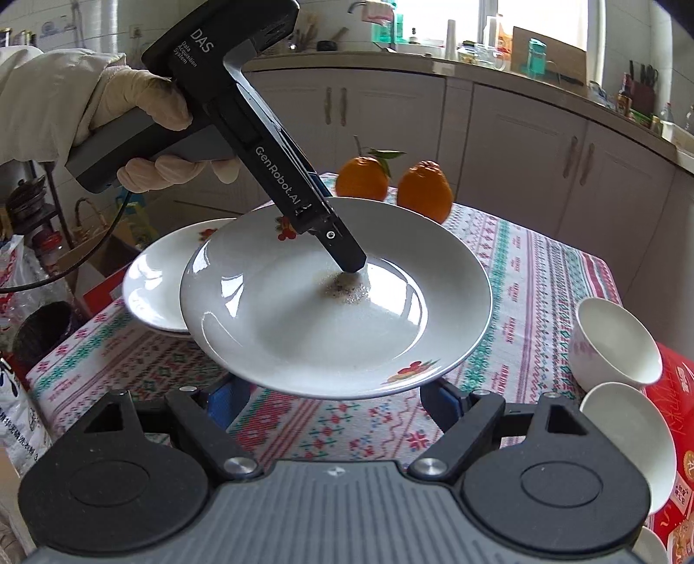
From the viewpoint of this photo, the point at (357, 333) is 158 millimeters away.
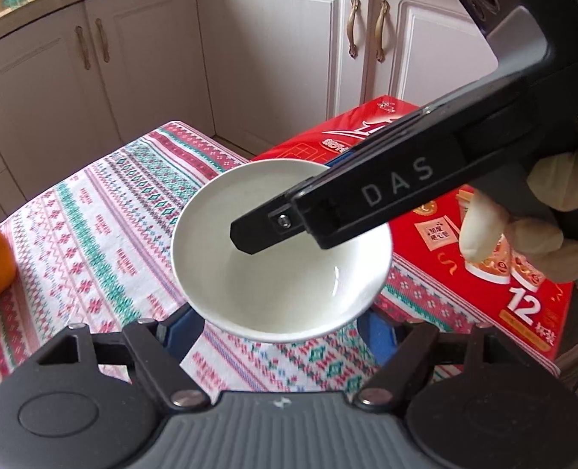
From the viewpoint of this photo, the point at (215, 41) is 888 millimeters away.
